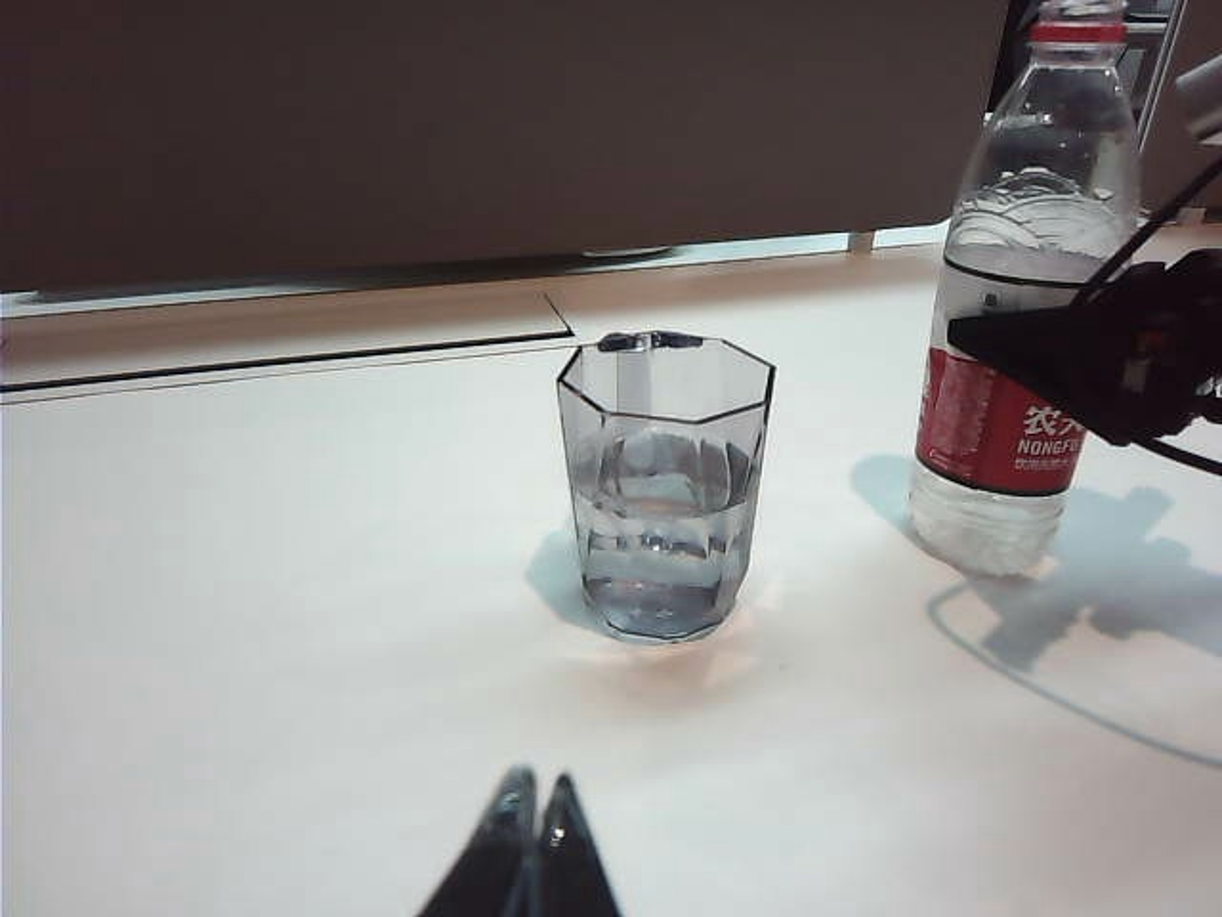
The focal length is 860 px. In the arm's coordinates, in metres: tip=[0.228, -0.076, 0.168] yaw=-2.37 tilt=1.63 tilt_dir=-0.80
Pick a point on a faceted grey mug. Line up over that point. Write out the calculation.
Faceted grey mug: pixel (663, 497)
Going straight down, the gripper lands: below the picture
Gap right in the picture: about 0.020 m
Gap up in the picture: about 0.200 m
Picture right, in the arm's axes = (cos(yaw), sin(yaw)) = (cos(-2.37), sin(-2.37)) = (-0.717, -0.697)
Picture up, in the arm's axes = (-sin(yaw), cos(yaw)) = (0.697, -0.717)
Move = gap right * picture right + gap up * picture up = 0.020 * (-0.717, -0.697) + 0.200 * (0.697, -0.717) = (0.125, -0.157) m
New position = tip + move = (0.228, -0.076) + (0.125, -0.157) = (0.353, -0.233) m
Distance to move = sqrt(0.125^2 + (-0.157)^2) = 0.201 m
Lined up to begin with (within 0.02 m)? 0.201 >= 0.02, so no
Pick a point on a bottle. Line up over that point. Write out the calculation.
Bottle: pixel (1022, 211)
Going straight down, the gripper lands: below the picture
Gap right in the picture: about 0.151 m
Gap up in the picture: about 0.257 m
Picture right, in the arm's axes = (cos(yaw), sin(yaw)) = (cos(-2.37), sin(-2.37)) = (-0.717, -0.697)
Picture up, in the arm's axes = (-sin(yaw), cos(yaw)) = (0.697, -0.717)
Move = gap right * picture right + gap up * picture up = 0.151 * (-0.717, -0.697) + 0.257 * (0.697, -0.717) = (0.071, -0.290) m
New position = tip + move = (0.228, -0.076) + (0.071, -0.290) = (0.299, -0.366) m
Distance to move = sqrt(0.071^2 + (-0.290)^2) = 0.299 m
Lined up to begin with (within 0.02 m)? 0.299 >= 0.02, so no
